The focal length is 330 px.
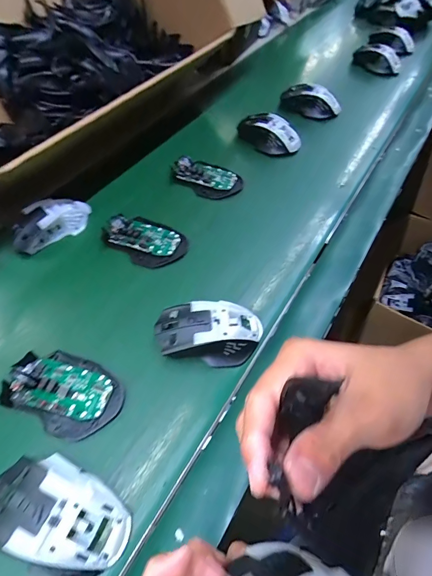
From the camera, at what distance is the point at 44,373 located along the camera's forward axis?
334mm

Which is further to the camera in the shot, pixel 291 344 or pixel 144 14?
pixel 144 14

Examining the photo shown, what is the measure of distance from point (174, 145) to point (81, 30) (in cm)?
23.0

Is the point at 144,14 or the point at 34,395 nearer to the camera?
the point at 34,395

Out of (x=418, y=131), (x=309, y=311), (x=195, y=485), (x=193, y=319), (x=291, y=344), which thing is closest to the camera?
(x=291, y=344)

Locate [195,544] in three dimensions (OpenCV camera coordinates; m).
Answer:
(-0.013, 0.156, 0.200)

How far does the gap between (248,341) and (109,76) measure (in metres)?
0.513

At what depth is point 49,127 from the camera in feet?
1.651

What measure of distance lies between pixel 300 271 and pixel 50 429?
0.332 metres

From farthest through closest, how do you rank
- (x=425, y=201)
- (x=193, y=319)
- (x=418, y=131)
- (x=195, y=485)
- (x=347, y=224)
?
(x=425, y=201) → (x=418, y=131) → (x=347, y=224) → (x=193, y=319) → (x=195, y=485)

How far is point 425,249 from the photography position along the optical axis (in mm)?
1013

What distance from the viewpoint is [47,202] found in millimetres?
449

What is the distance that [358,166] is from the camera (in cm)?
58.2

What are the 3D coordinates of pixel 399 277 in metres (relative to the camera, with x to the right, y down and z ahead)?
(0.546, -0.031, 0.977)

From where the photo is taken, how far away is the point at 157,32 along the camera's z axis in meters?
0.645

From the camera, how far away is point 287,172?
1.919ft

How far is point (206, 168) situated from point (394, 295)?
681 mm

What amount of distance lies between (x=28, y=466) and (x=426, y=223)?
1.169 m

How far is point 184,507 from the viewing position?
28.1cm

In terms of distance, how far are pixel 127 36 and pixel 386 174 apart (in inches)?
21.48

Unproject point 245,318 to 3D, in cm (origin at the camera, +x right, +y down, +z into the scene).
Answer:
(3.4, 3.5, 37.9)

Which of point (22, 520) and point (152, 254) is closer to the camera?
point (22, 520)

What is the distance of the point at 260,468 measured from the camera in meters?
0.160
